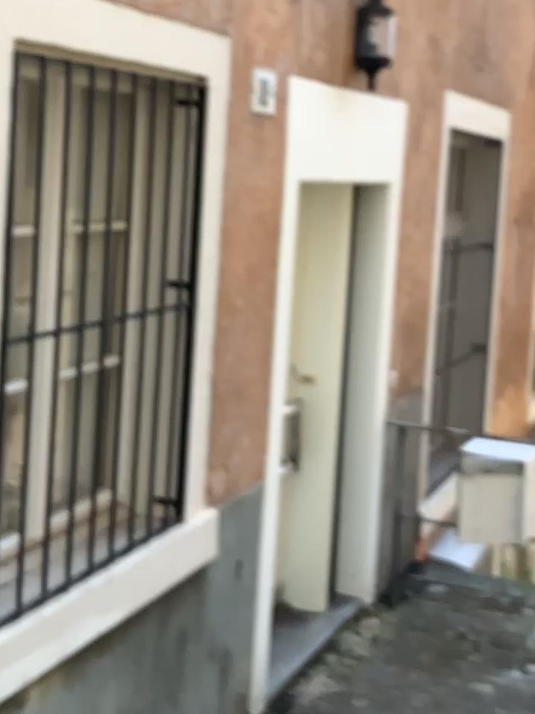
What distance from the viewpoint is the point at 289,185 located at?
15.1 ft

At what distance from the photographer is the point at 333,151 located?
16.2ft

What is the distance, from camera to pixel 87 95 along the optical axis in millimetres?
3633

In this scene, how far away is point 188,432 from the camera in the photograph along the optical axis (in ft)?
13.1

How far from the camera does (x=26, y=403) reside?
3553mm

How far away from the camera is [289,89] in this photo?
4.48m

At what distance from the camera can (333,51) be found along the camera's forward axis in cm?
475

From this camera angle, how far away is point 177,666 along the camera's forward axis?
409 cm

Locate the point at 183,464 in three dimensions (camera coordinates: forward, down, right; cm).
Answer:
(401, 35, -27)

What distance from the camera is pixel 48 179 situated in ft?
11.7

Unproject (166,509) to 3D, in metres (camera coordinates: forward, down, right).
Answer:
(4.02, 0.49, -0.33)
